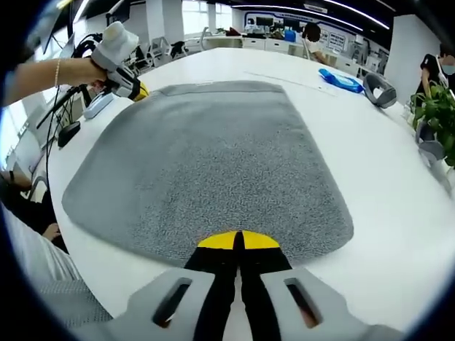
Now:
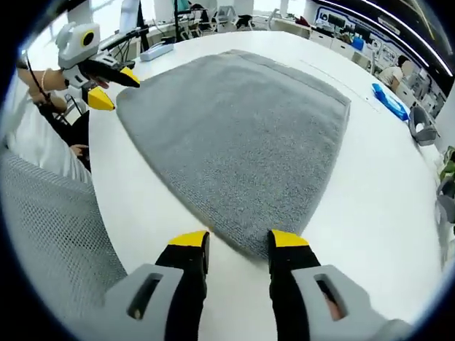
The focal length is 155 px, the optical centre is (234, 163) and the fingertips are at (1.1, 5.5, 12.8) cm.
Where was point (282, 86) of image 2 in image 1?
[221, 103]
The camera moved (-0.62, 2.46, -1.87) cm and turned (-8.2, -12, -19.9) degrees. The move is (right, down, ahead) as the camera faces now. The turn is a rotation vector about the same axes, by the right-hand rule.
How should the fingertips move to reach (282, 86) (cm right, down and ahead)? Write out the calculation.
Match in image 1: (221, 103)
Lens distortion: too large to triangulate
Depth: about 25.2 cm
Right of the camera: about 9.0 cm
Down from the camera: about -14.4 cm
From the fingertips = (right, down, depth) - fingertips = (9.0, -14.4, 25.2) - (1.1, 5.5, 12.8) = (7.9, -19.9, 12.4) cm
Would closing now pinch that exact spot? no
